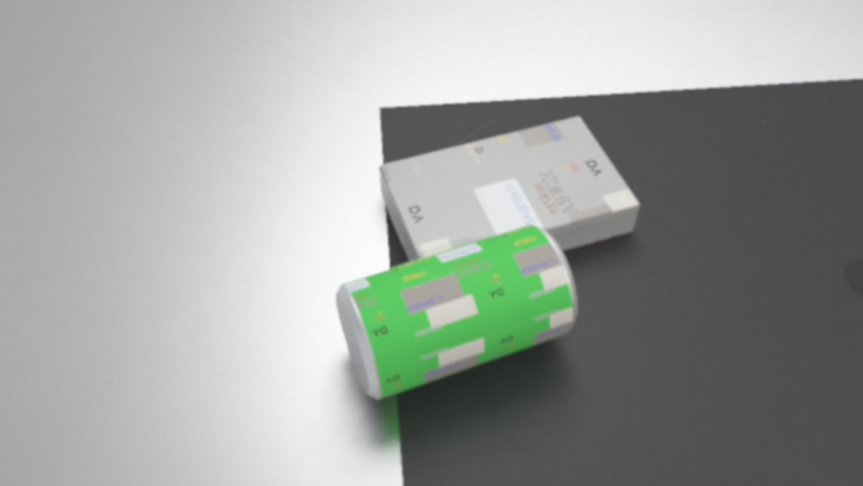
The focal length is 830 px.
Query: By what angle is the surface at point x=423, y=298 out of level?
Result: 13°
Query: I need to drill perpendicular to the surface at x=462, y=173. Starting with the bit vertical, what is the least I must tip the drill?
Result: 0°
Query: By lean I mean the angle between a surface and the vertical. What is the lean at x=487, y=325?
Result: 33°
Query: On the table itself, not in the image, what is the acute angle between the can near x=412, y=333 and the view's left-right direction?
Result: 22°
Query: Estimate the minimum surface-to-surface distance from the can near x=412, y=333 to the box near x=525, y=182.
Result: 0.7 cm
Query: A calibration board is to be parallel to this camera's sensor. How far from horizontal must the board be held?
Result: 40°
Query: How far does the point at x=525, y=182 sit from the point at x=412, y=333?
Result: 15.7 cm
